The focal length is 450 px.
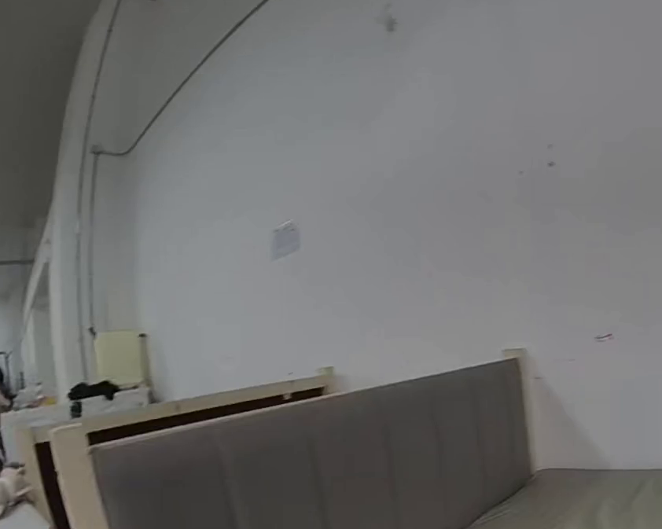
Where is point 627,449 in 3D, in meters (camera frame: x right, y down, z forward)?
(0.809, 0.495, 0.961)

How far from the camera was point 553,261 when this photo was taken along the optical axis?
1.21 metres

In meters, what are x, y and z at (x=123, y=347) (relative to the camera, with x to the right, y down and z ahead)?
(-1.740, 0.563, 3.498)

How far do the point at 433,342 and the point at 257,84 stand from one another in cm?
190.3

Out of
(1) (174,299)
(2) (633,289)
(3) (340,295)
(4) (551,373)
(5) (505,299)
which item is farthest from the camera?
(1) (174,299)

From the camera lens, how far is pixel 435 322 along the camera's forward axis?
1503mm

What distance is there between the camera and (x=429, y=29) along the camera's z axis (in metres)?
1.68

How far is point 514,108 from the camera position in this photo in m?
1.36

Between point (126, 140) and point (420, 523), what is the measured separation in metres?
4.64

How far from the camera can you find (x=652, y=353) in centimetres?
95.3

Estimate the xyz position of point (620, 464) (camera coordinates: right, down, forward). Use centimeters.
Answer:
(79.7, 54.6, 96.9)

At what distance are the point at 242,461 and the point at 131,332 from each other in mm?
3394

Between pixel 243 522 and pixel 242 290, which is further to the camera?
pixel 242 290

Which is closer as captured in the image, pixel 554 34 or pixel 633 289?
pixel 633 289

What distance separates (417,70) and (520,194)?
2.353 feet

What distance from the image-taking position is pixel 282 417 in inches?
25.60

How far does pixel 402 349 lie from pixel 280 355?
780 millimetres

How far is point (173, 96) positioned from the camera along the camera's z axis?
365.3 centimetres

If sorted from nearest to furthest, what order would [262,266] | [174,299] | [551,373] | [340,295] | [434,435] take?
1. [434,435]
2. [551,373]
3. [340,295]
4. [262,266]
5. [174,299]

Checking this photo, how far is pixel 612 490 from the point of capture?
2.704ft

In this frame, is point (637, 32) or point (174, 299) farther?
point (174, 299)

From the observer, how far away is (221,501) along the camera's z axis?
0.55 meters

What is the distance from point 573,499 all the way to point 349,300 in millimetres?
1174
